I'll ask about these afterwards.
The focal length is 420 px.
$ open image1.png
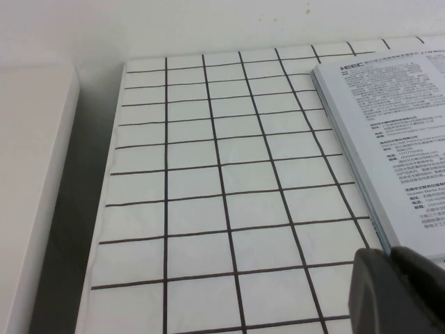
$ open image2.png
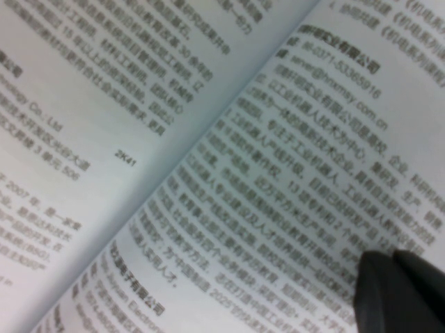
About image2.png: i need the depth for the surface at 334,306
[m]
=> 0.120 m
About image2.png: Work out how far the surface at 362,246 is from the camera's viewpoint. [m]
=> 0.120 m
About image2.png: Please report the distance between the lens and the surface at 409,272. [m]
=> 0.103 m
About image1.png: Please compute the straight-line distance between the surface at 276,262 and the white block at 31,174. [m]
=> 0.257 m
